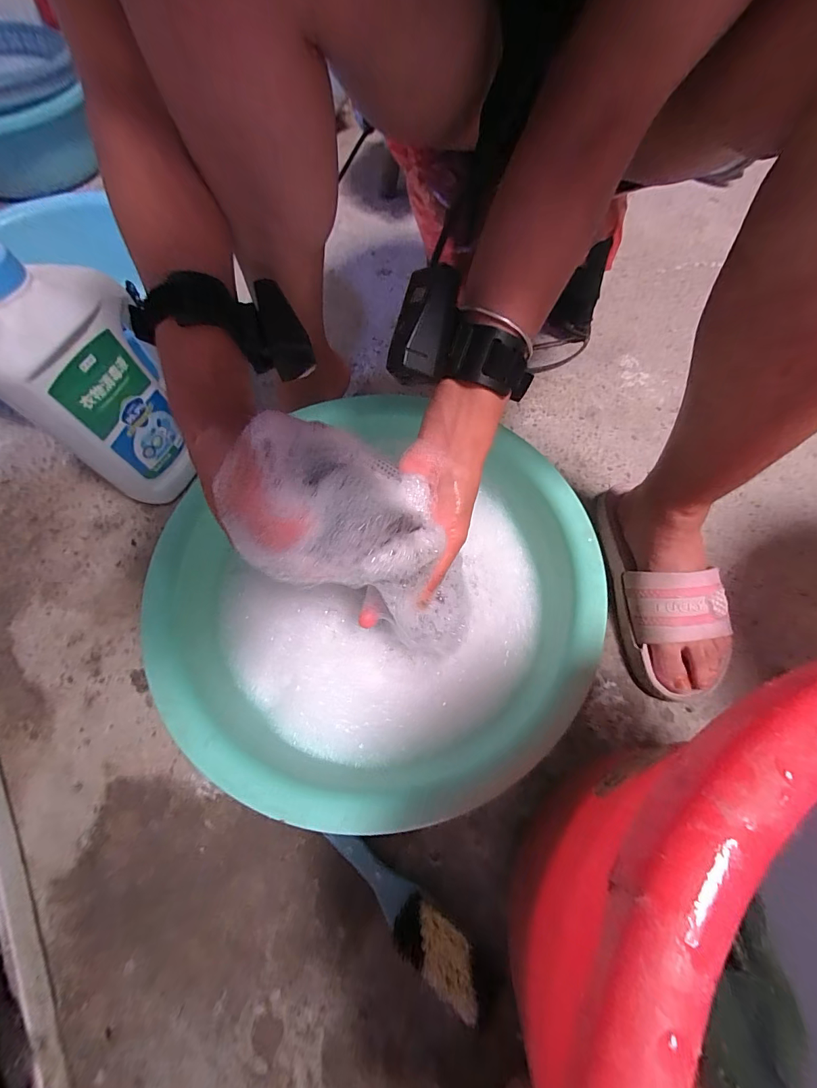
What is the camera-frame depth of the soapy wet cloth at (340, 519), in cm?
26.4
